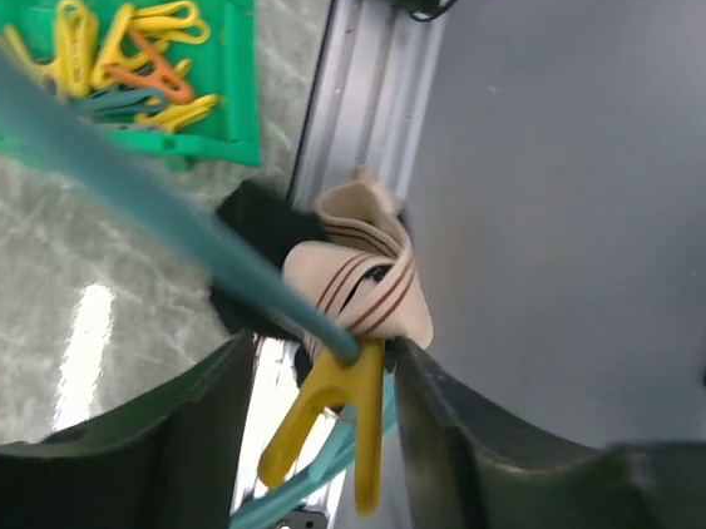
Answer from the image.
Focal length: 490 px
The Euclidean distance from the gripper fingertips to the yellow peg at pixel (345, 399) is 1.8 cm.
Relative to my fingers, the beige striped waistband at pixel (364, 273) is on my right.
The approach depth from the fingertips to the beige striped waistband at pixel (364, 273) is about 2.9 cm.
